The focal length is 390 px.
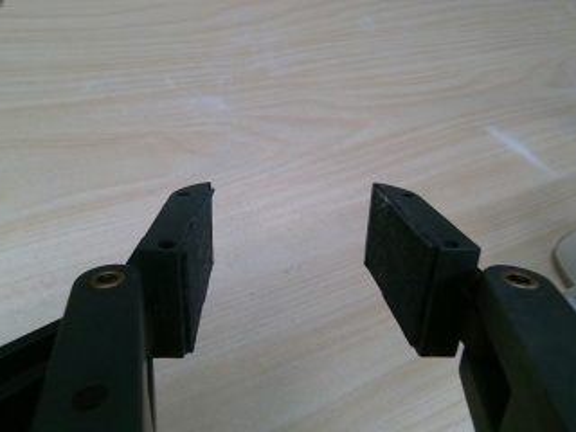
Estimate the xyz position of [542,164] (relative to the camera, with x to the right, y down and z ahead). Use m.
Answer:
(0.175, -0.035, 0.277)

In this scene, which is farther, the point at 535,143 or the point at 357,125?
the point at 535,143

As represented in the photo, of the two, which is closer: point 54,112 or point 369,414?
point 369,414

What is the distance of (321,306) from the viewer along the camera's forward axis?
0.579 ft

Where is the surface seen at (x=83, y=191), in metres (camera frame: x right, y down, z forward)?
(-0.095, -0.011, 0.176)

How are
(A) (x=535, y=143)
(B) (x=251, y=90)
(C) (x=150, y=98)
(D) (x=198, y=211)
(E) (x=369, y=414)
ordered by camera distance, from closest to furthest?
1. (D) (x=198, y=211)
2. (E) (x=369, y=414)
3. (C) (x=150, y=98)
4. (B) (x=251, y=90)
5. (A) (x=535, y=143)

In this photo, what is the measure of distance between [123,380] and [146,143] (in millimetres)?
169

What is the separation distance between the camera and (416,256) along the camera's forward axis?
0.286 ft

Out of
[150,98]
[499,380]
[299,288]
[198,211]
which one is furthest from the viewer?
[150,98]

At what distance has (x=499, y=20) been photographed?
386 millimetres

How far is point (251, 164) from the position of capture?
0.688ft

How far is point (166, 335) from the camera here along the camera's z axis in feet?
0.270

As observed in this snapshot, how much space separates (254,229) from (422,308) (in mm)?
114

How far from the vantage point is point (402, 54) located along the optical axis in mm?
308

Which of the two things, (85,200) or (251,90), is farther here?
(251,90)

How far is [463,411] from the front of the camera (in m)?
0.168

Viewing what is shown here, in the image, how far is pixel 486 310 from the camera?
0.073m

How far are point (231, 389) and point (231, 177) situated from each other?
0.335ft

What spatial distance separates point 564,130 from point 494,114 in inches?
2.39

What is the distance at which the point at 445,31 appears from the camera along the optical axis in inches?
13.67

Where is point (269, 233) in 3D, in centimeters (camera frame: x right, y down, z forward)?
(-0.9, 0.8, 19.0)

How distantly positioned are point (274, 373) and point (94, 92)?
173 mm

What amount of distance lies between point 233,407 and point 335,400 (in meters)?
0.041
